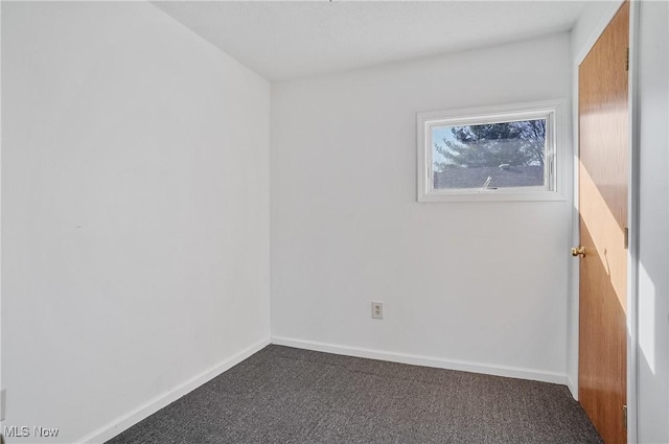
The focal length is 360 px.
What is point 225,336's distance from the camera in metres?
2.62

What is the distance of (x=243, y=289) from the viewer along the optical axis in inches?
111

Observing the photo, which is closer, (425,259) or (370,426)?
(370,426)

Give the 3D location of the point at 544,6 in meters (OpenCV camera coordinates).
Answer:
(1.17, -1.21, 2.00)

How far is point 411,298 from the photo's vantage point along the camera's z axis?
271 centimetres

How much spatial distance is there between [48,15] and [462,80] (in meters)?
2.37

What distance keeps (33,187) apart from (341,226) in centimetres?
193

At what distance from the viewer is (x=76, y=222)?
1.67m

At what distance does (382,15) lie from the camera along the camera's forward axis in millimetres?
2088

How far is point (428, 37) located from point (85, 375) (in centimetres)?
271

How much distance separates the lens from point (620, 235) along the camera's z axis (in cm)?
152

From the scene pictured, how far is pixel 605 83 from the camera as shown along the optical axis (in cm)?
169

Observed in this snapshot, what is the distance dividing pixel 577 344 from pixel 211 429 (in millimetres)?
2156

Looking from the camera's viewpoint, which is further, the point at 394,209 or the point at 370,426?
the point at 394,209

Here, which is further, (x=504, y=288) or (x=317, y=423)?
(x=504, y=288)

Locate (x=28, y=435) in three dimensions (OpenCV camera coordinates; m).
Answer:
(-1.26, 0.88, 1.47)

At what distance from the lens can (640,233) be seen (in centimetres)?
136

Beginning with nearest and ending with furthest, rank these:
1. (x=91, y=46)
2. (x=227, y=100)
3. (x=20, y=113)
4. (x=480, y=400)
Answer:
(x=20, y=113) < (x=91, y=46) < (x=480, y=400) < (x=227, y=100)

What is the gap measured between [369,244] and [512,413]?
1409 millimetres

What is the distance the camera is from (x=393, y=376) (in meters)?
2.47

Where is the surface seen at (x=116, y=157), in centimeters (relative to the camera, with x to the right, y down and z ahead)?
(-112, -33, 185)

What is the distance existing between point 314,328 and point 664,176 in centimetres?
246

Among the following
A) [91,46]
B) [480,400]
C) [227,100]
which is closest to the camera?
[91,46]
